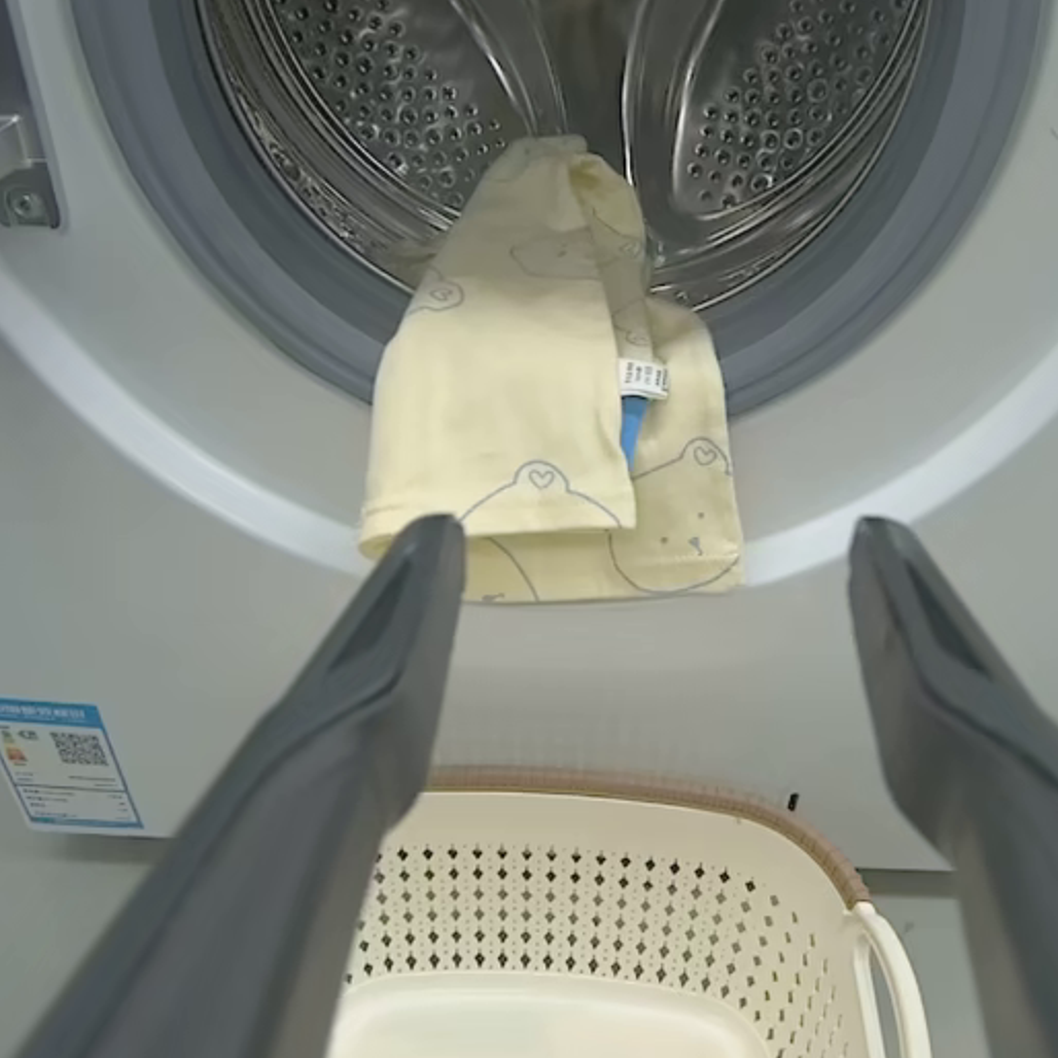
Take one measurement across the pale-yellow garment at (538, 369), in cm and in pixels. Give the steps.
True span: about 13.8 cm
Edges: (379, 369), (717, 369)
Span in pixels = 717 - 379 = 338 px
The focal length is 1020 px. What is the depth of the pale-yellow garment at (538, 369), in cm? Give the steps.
Depth = focal length * true span / span in pixels = 1020 * 13.8 / 338 = 41.6 cm
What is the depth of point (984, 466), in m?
0.43
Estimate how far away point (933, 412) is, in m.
0.44
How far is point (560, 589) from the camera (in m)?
0.45
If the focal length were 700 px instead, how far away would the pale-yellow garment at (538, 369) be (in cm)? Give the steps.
Depth = focal length * true span / span in pixels = 700 * 13.8 / 338 = 28.6 cm
